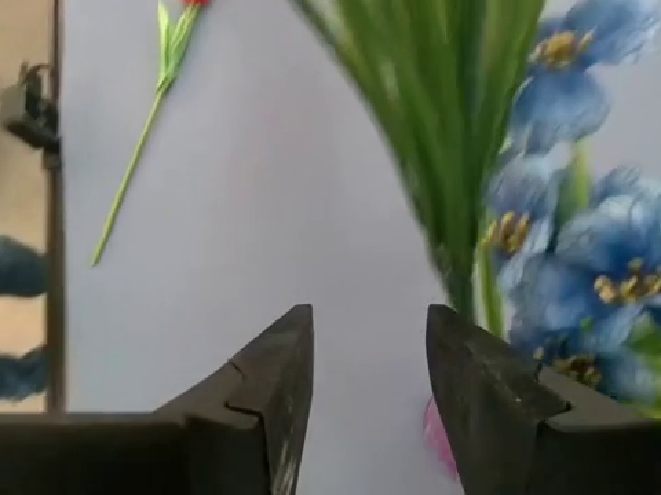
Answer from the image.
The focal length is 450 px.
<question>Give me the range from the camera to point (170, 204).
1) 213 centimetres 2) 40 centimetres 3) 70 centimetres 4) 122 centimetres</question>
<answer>2</answer>
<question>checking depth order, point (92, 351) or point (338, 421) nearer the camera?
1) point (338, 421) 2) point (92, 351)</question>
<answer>1</answer>
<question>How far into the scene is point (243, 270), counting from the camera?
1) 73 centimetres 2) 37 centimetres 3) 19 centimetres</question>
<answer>2</answer>
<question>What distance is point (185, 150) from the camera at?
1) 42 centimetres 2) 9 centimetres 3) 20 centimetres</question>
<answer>1</answer>
